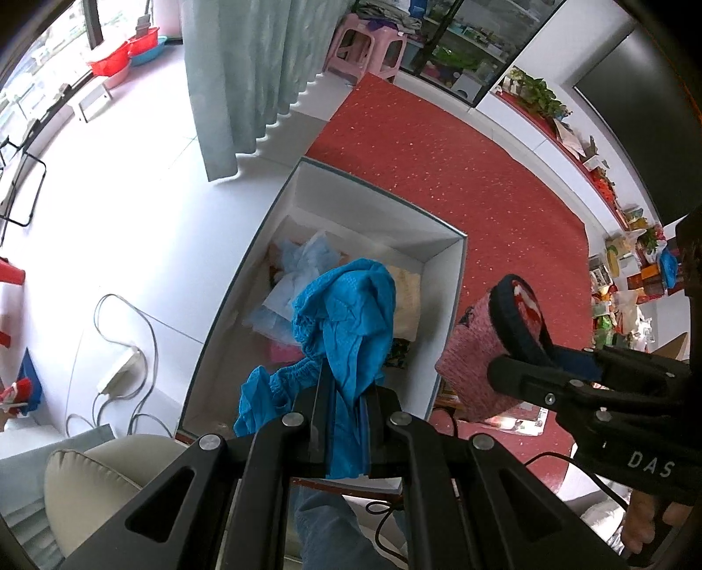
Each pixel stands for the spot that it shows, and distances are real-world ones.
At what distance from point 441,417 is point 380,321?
0.974 feet

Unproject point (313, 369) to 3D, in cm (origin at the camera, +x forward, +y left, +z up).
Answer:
(10.9, 1.3, -2.9)

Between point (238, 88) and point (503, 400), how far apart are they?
930 mm

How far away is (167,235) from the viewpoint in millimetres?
787

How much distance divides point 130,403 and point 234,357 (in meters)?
0.743

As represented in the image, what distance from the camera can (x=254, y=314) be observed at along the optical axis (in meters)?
0.223

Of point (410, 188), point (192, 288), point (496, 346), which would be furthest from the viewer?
point (192, 288)

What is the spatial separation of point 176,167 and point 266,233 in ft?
3.213

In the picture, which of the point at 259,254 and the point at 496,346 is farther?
the point at 259,254

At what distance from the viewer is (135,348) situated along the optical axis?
67.8 centimetres

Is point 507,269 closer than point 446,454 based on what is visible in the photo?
No

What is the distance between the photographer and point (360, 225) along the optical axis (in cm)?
32.8

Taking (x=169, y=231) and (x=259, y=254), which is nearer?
(x=259, y=254)

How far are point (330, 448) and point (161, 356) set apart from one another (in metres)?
0.863

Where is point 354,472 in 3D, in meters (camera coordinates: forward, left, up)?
(0.103, -0.004, -0.078)

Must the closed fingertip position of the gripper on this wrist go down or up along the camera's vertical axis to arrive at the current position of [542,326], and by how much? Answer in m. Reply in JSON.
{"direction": "up", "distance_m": 0.020}

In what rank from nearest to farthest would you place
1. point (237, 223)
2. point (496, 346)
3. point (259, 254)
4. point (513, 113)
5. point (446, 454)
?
point (446, 454) < point (496, 346) < point (259, 254) < point (237, 223) < point (513, 113)

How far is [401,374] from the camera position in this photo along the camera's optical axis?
29.9cm

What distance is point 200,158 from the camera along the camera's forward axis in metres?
0.882

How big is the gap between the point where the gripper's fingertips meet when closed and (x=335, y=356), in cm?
3.6

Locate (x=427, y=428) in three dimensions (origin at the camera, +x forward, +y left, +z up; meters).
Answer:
(0.071, -0.025, -0.039)

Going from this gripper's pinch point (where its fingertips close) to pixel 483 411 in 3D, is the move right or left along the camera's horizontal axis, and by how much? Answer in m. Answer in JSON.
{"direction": "right", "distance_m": 0.071}

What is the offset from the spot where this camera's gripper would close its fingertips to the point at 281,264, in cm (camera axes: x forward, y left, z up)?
(14.3, 6.5, 7.1)

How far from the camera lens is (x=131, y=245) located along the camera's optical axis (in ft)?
2.440

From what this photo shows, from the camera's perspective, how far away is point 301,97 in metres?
1.085

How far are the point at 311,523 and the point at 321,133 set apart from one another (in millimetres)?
676

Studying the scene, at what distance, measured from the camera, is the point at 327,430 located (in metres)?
0.077
